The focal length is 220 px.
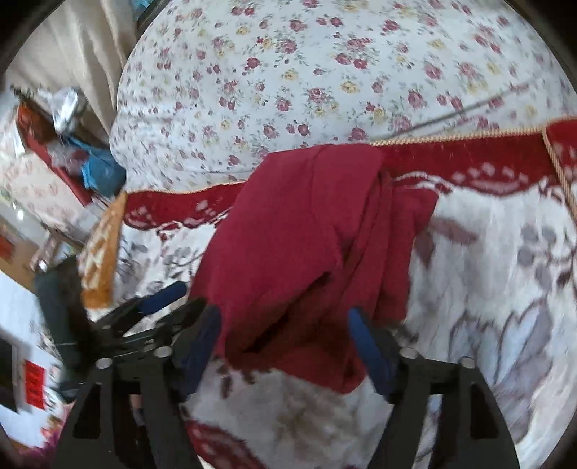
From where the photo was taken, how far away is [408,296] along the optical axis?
0.16 meters

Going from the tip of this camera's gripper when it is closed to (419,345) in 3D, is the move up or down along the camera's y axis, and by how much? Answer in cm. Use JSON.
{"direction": "down", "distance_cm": 3.6}

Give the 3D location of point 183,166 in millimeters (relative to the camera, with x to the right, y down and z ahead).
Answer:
(-269, -215, 512)

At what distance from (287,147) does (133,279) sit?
19.60 inches

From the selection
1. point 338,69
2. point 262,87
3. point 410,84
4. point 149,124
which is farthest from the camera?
point 149,124

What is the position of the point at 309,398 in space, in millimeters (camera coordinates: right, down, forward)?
(21, 128, 157)

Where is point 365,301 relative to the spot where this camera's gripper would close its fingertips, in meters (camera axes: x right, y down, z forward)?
(0.057, 0.002, 0.021)

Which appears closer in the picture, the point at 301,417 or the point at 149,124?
the point at 301,417

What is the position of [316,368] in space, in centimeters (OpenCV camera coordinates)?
(2.4, 9.3, 15.2)

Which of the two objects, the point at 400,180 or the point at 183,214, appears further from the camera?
the point at 183,214

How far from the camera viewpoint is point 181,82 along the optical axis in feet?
1.24

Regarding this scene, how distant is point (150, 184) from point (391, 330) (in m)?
0.75

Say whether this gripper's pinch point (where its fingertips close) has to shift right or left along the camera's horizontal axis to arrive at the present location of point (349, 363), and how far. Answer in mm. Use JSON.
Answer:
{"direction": "right", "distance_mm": 48}

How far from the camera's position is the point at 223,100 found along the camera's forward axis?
37.2 cm

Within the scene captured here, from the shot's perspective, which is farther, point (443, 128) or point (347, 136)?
point (347, 136)

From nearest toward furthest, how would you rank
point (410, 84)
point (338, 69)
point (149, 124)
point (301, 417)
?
point (301, 417), point (410, 84), point (338, 69), point (149, 124)

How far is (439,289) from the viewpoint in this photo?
148 mm

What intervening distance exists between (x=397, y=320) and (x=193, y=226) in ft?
1.34

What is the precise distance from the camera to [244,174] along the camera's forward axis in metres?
0.46

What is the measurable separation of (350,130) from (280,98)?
13.4 centimetres

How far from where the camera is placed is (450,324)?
0.13 m

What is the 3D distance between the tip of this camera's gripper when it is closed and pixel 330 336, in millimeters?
53

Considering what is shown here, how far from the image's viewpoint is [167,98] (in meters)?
0.42

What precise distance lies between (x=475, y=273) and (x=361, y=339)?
139 mm

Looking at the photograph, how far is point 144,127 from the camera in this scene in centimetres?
52.3

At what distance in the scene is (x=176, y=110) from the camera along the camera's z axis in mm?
444

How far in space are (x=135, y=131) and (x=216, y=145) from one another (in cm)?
40.5
